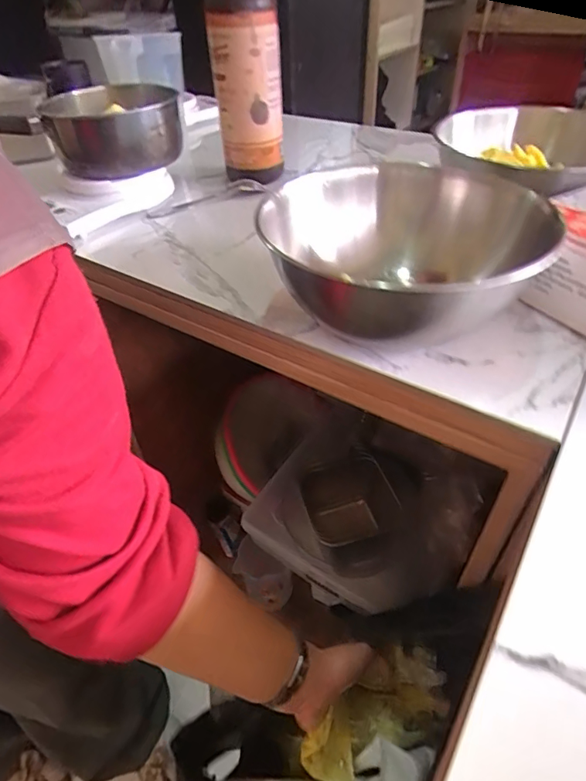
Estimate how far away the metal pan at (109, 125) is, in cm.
59.1
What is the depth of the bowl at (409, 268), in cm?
38.2
